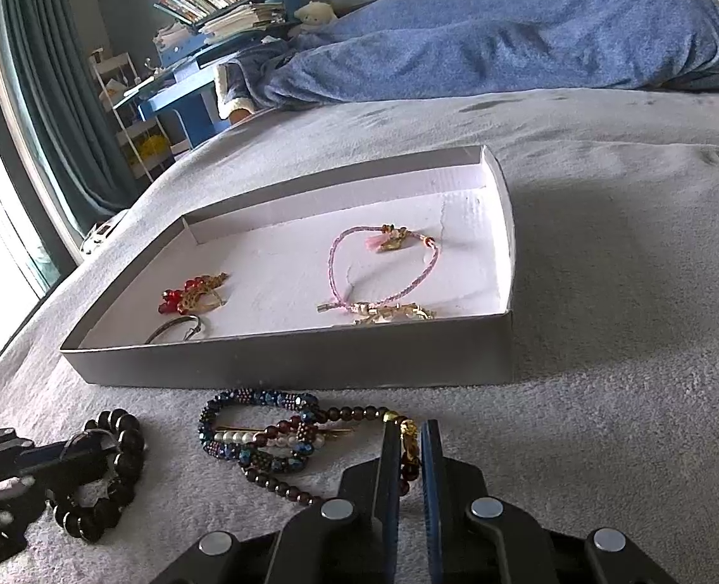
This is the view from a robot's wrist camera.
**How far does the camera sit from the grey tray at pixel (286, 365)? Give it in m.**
0.160 m.

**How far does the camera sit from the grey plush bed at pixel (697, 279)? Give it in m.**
0.148 m.

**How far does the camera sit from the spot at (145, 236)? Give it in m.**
0.492 m.

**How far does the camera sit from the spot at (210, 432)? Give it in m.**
0.164 m.

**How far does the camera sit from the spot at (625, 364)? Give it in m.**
0.128 m.

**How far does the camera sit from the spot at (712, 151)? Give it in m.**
0.274 m.

